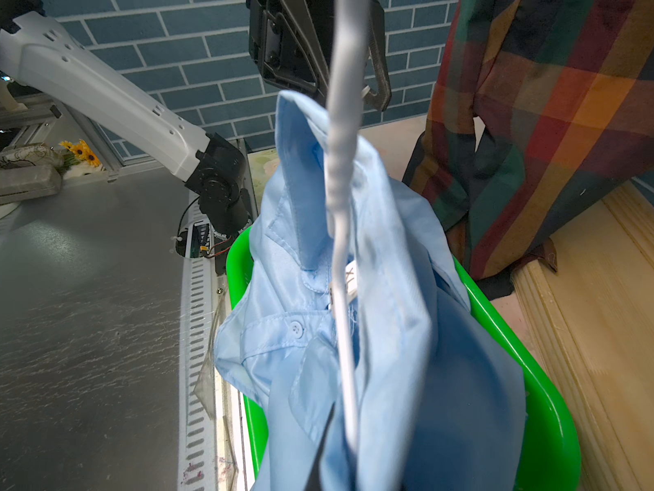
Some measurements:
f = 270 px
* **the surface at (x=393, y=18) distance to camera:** 63 centimeters
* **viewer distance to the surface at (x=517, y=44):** 30 centimeters
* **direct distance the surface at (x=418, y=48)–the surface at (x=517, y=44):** 46 centimeters
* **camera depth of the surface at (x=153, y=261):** 50 centimeters
